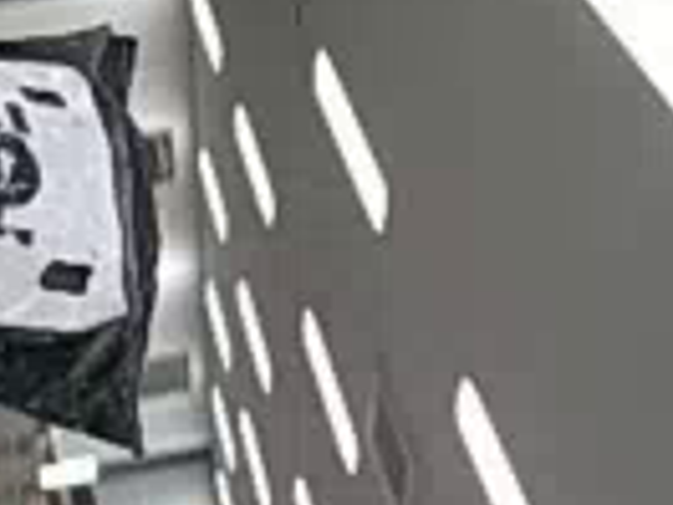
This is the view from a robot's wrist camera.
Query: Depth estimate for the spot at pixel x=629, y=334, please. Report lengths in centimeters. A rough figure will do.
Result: approx. 347 centimeters
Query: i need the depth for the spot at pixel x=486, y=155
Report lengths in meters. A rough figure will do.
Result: approx. 4.23 meters
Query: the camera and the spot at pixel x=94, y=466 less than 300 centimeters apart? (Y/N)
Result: N
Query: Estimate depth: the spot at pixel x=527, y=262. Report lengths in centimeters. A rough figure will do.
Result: approx. 404 centimeters
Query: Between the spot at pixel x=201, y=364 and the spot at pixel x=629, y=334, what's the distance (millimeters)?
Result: approx. 5698 millimeters
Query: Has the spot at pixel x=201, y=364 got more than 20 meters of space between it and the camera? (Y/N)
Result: N
